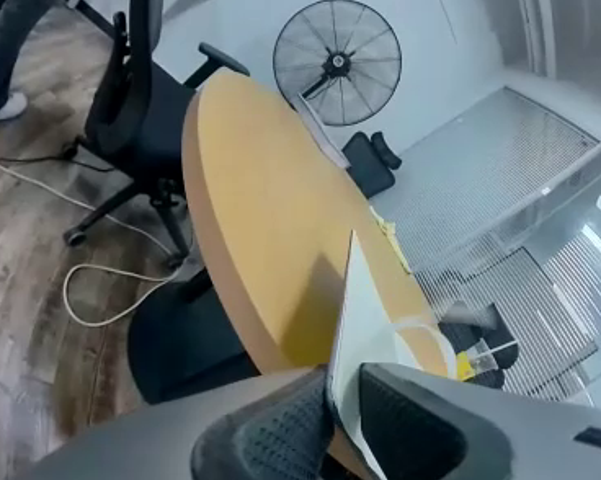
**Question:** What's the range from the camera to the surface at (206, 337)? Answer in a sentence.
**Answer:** The distance between the lens and the surface at (206, 337) is 830 mm.

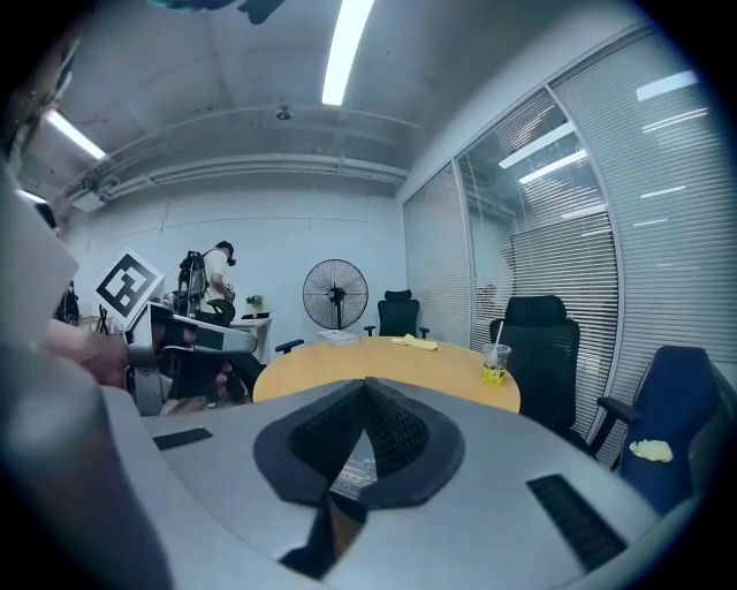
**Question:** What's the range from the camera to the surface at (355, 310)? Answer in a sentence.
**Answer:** The distance between the lens and the surface at (355, 310) is 1928 mm.

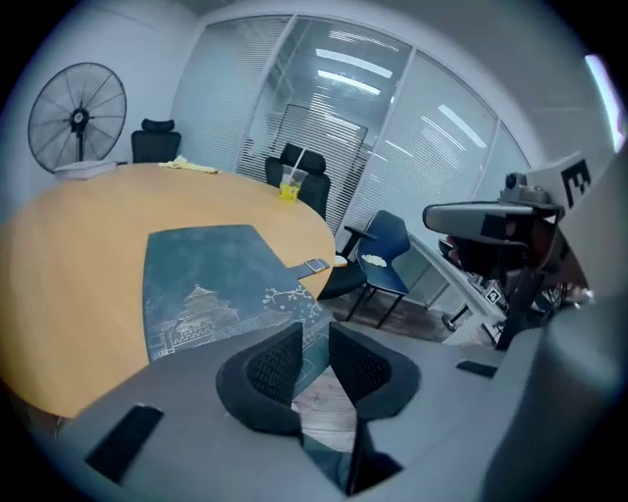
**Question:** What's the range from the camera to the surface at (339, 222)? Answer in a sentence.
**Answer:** The distance between the lens and the surface at (339, 222) is 1336 mm.

